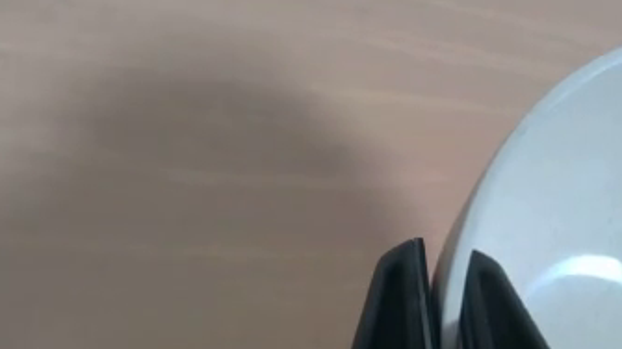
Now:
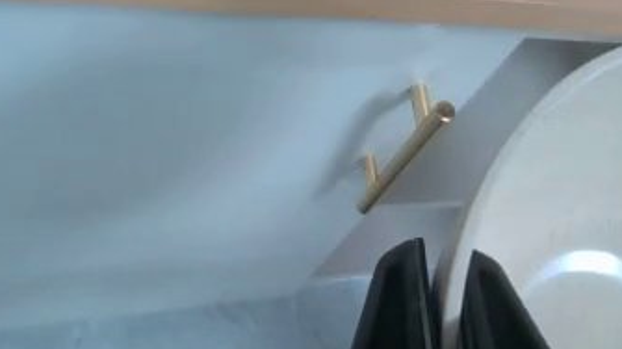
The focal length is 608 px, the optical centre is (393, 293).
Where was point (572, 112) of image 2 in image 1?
moved
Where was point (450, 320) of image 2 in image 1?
on the gripper
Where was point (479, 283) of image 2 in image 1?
on the gripper
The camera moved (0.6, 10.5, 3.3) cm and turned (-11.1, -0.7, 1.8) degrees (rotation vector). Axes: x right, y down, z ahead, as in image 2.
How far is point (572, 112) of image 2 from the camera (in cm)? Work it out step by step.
In image 1: it moved, so can't triangulate
Estimated depth ≈ 13.3 cm
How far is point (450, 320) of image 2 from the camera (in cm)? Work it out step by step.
In image 1: it moves with the camera, so can't triangulate
Estimated depth ≈ 10.1 cm
